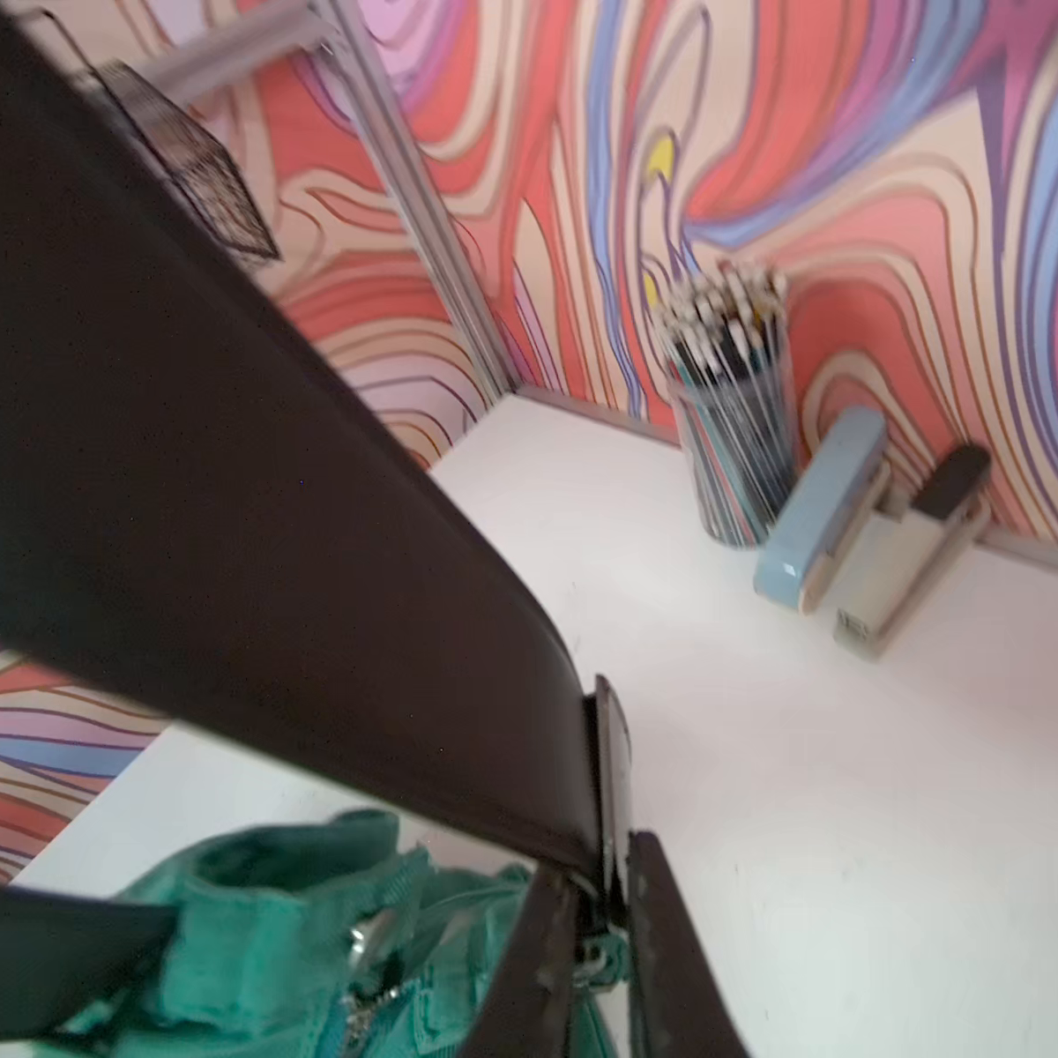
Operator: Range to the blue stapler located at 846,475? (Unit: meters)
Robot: roughly 0.424 meters
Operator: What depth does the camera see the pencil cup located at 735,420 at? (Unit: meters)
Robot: roughly 0.402 meters
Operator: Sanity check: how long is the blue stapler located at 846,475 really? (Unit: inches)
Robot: roughly 6.0 inches
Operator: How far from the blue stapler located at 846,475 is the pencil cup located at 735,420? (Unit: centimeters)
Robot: roughly 9.4 centimeters
